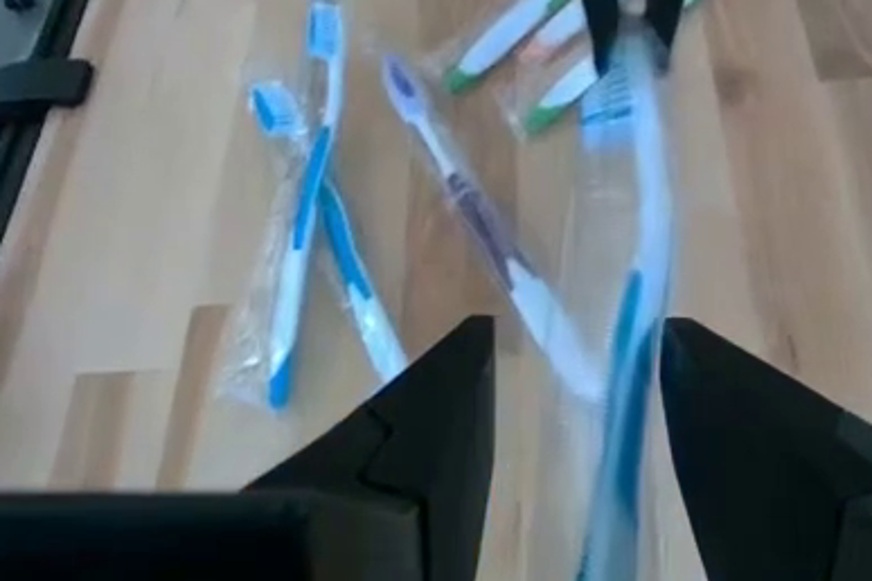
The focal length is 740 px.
Question: Euclidean distance, fingertips → the toothbrush at (546,320)?
Answer: Around 163 mm.

